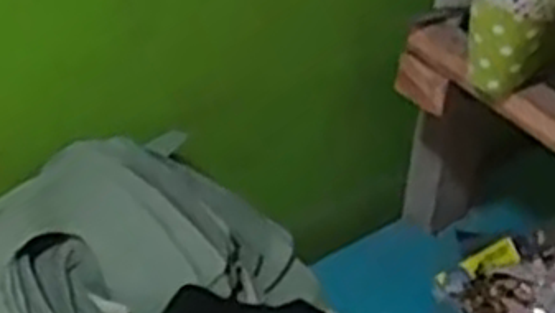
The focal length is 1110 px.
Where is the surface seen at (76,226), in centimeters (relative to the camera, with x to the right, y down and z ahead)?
(-12.9, 4.5, 71.9)

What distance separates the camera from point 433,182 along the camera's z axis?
3.301 ft

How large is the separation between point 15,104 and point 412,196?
1.353 ft

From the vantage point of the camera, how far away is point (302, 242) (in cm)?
101.7

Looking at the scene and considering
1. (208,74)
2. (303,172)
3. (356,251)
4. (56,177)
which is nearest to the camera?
(56,177)

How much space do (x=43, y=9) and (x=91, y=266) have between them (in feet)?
0.56

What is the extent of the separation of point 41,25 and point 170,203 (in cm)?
14.9

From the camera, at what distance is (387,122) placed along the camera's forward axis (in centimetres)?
98.5

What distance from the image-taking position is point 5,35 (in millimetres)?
729

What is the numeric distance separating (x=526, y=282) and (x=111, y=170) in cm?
35.1

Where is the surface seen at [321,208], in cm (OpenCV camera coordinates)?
(4.0, 4.7, 100.5)

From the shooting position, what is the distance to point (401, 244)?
1.03 meters

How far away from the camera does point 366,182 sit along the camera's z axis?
1.01 metres

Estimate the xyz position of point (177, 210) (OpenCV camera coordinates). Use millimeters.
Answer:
(-64, 34, 713)

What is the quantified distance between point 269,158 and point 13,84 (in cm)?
26.8

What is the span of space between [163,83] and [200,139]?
76 mm

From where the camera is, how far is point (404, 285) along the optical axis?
3.156ft

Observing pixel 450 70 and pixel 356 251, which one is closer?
pixel 450 70

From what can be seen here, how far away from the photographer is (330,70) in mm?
934

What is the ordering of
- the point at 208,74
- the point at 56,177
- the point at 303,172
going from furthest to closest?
the point at 303,172, the point at 208,74, the point at 56,177

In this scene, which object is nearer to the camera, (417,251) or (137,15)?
(137,15)

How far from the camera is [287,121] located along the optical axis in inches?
37.33

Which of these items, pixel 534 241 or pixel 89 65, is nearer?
pixel 89 65
